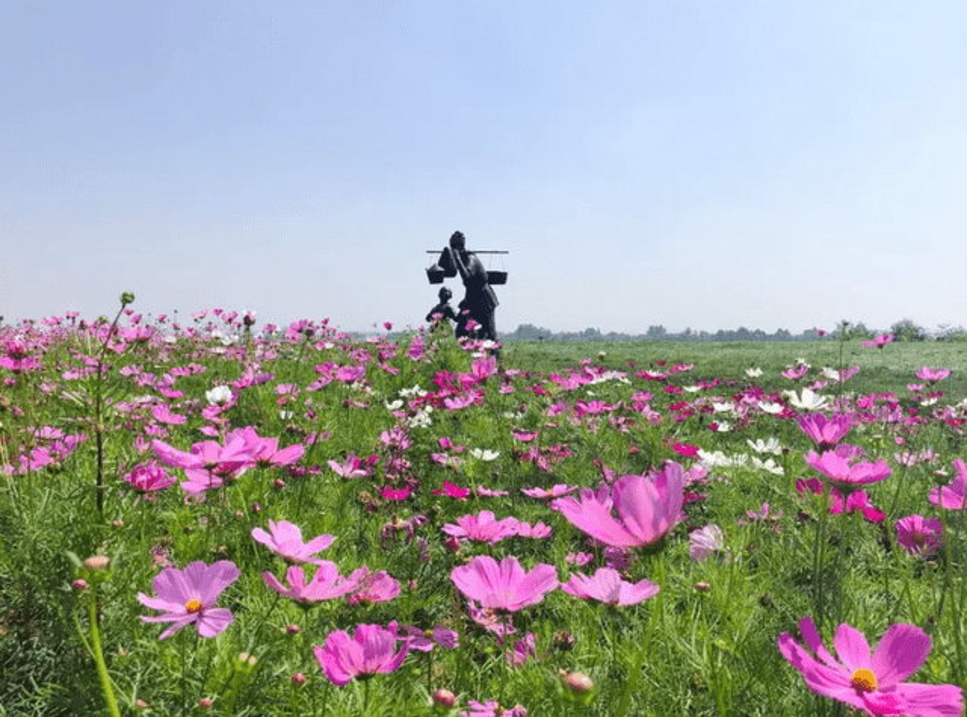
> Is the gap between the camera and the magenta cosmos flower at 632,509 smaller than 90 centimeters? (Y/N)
Y
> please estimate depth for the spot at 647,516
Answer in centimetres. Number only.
42.4
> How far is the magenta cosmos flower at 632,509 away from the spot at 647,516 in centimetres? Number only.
1.0
